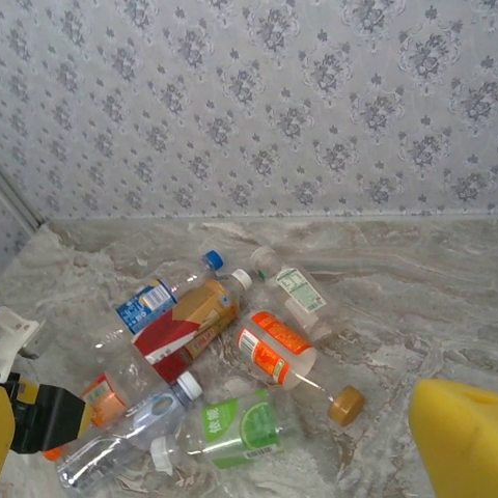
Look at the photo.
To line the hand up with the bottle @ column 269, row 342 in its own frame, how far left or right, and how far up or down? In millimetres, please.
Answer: Right: 71mm, down: 221mm.
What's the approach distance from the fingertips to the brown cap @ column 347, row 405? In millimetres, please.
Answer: 229mm.
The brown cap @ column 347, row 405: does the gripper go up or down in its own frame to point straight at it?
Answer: Down.
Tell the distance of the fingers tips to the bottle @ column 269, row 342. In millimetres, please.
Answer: 382mm.
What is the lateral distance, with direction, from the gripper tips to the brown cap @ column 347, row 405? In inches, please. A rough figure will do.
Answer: Right: 6in.
